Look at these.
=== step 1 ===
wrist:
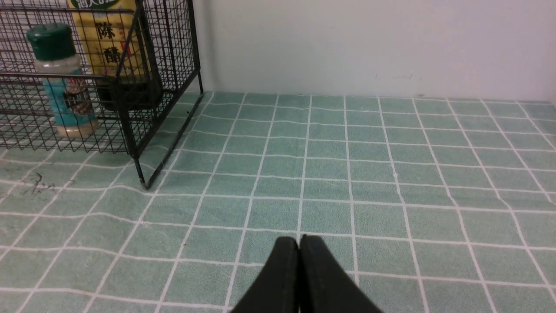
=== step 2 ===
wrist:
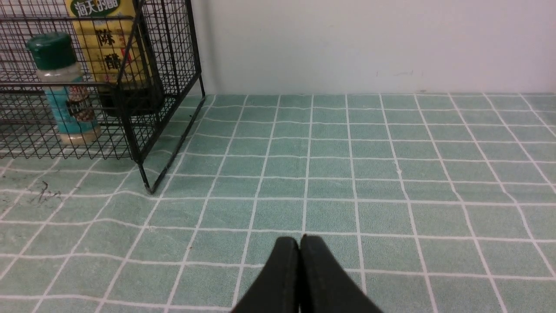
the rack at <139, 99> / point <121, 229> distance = 14cm.
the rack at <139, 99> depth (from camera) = 42cm.
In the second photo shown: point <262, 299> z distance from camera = 8cm.
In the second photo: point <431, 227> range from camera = 35cm.
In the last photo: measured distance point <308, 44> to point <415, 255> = 35cm.
